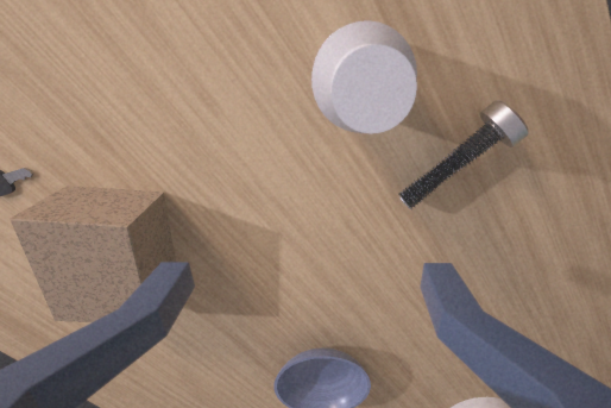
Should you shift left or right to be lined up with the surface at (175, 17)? left
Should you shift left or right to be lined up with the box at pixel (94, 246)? left
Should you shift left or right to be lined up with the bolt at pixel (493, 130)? right
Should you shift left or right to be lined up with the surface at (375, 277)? right
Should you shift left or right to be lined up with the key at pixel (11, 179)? left
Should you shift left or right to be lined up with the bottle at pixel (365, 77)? right
